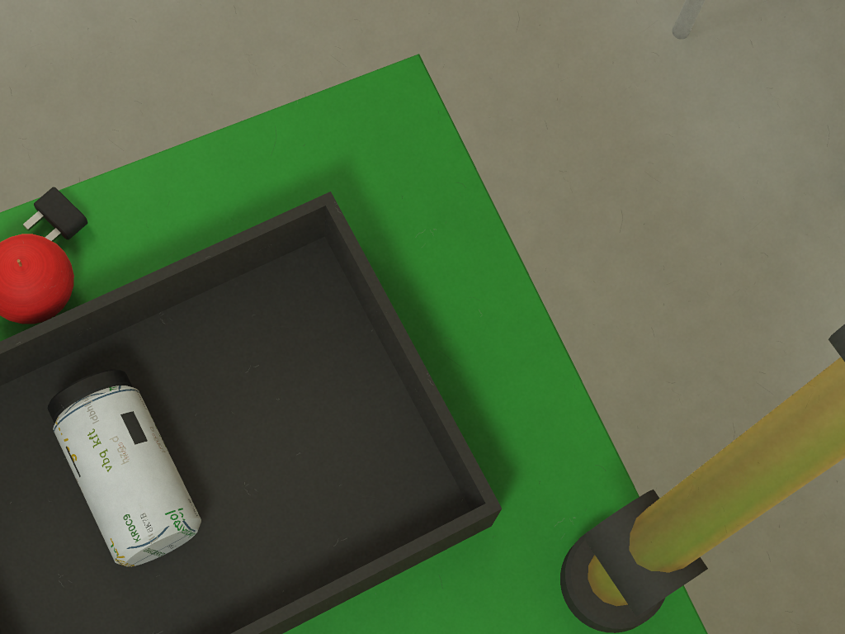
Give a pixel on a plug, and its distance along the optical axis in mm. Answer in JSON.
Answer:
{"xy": [57, 215], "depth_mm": 1353}

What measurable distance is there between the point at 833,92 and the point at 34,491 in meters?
1.647

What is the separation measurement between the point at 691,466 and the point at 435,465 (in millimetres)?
1067

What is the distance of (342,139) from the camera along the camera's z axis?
4.633ft

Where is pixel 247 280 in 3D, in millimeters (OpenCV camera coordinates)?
(-151, -32, 1362)

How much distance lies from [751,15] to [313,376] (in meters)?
1.469

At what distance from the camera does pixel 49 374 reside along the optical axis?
4.343ft

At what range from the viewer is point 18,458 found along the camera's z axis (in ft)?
4.265

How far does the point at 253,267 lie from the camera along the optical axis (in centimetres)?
136.0

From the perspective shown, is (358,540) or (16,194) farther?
(16,194)

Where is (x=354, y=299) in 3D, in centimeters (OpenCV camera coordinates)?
(-5.9, -1.5, 136.3)

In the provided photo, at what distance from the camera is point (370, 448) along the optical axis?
1323mm

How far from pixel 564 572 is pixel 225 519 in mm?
280

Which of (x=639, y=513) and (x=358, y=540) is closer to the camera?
(x=639, y=513)

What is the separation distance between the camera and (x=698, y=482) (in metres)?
1.058

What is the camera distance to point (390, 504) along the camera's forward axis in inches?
51.55

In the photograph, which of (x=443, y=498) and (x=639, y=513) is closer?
(x=639, y=513)

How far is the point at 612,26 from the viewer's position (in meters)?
2.531
